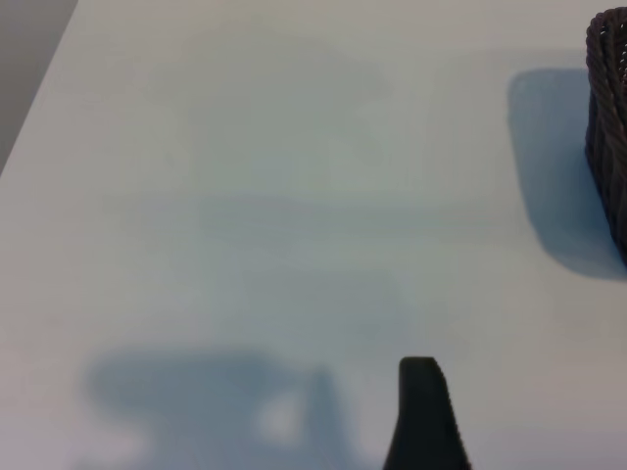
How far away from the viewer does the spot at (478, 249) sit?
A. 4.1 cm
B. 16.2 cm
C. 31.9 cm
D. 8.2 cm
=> C.
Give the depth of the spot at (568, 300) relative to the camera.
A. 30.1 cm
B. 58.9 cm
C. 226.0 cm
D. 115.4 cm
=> A.
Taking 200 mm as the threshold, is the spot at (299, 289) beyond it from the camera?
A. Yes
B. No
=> A.
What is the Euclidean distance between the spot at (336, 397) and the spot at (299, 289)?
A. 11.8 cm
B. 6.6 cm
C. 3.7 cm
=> B.
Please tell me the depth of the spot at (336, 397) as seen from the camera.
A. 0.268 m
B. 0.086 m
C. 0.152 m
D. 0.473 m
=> A.
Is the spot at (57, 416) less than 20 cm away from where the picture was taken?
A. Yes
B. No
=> B.
